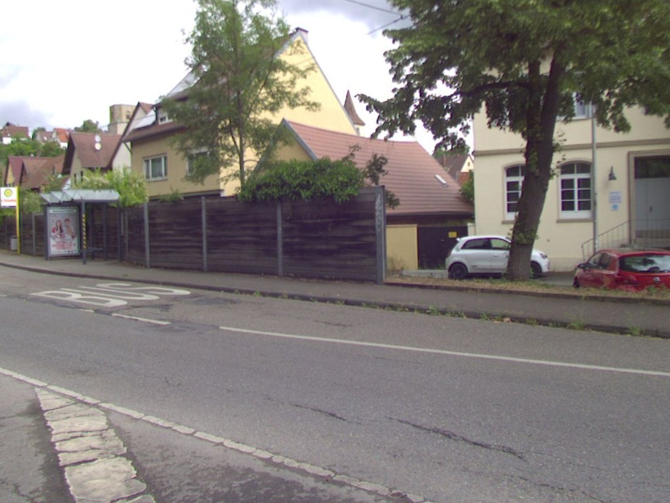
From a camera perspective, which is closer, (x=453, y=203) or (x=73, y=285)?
(x=73, y=285)

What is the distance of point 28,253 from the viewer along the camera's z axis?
96.7ft

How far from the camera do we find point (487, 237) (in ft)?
76.0

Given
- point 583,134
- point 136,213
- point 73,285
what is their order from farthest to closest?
point 583,134 > point 136,213 > point 73,285

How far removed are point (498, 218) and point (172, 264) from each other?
13.4 metres

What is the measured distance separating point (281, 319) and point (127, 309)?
3504 mm

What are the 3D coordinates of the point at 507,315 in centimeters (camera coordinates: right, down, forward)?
(253, 91, 955)

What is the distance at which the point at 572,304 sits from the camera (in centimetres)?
1035

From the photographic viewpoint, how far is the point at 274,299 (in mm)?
12619

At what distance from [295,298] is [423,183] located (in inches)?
950

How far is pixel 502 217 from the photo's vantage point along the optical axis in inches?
995

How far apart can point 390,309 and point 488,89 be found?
684 cm

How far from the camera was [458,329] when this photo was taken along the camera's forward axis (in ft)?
29.8

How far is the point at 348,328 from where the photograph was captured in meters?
9.27

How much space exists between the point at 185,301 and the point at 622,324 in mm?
7845

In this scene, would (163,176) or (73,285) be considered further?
(163,176)

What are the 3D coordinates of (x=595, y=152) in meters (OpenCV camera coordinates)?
(8.68, -3.26, 21.72)

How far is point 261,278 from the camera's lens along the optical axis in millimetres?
15275

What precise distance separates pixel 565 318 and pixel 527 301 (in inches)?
60.7

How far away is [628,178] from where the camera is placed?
2392cm

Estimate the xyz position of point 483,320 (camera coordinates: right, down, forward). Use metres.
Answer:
(2.22, 1.00, 9.71)

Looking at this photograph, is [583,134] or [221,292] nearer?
[221,292]

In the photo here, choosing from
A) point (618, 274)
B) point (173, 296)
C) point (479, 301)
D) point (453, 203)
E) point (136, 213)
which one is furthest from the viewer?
point (453, 203)
